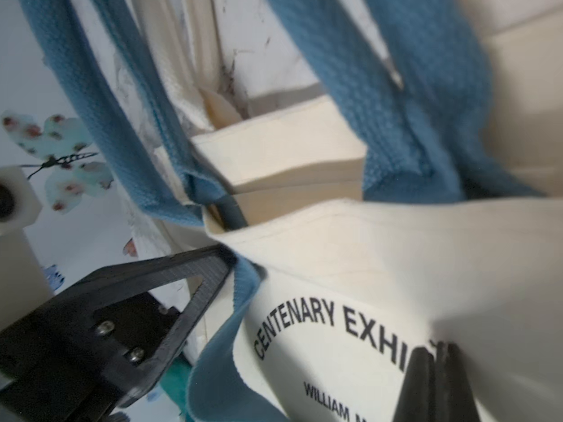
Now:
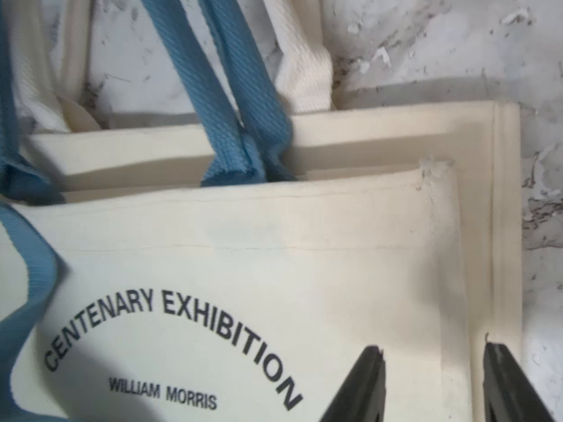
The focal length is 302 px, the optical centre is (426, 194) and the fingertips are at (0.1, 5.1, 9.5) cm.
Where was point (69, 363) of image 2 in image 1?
[272, 356]
